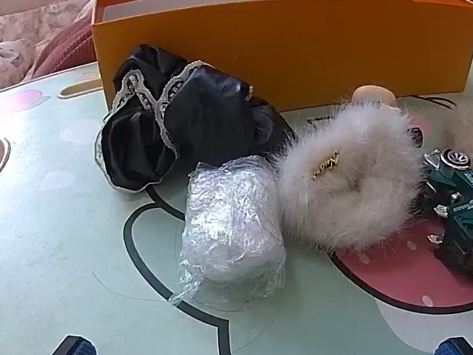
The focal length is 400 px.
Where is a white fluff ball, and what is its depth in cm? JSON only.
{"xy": [353, 198], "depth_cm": 13.0}
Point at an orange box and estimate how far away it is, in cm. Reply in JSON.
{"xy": [306, 31], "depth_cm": 18.3}
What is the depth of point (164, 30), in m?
0.16
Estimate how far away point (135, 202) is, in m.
0.16
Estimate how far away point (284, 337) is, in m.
0.12
